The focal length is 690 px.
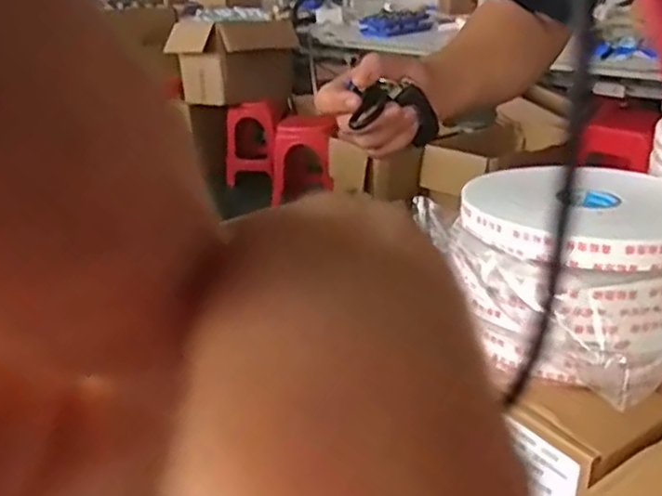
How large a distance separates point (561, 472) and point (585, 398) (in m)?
0.051

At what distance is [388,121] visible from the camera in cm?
60.6

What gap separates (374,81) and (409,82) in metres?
0.039

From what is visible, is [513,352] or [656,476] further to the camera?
[513,352]

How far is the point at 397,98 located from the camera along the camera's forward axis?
607 millimetres

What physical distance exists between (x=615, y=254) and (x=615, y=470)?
124 millimetres

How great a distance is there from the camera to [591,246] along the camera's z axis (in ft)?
1.326

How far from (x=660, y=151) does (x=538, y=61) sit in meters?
0.279

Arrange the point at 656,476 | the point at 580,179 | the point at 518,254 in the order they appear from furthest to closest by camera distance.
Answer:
the point at 580,179
the point at 518,254
the point at 656,476

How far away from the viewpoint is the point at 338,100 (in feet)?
1.931

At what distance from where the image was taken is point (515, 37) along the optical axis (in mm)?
753

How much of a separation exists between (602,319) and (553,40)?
0.488 meters

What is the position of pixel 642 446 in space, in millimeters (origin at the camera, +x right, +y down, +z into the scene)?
(185, 118, 405)

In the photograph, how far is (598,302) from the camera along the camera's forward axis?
0.411m

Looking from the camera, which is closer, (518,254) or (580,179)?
(518,254)

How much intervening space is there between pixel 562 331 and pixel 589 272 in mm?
40

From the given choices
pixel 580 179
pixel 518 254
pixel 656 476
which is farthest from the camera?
pixel 580 179

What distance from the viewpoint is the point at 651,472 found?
38.2cm

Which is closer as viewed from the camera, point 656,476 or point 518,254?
point 656,476

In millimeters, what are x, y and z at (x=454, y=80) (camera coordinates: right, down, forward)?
(124, -169, 692)

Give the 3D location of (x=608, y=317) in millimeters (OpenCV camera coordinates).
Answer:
(168, 42, 413)

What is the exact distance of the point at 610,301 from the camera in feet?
1.345

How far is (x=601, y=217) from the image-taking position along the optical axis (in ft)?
1.477
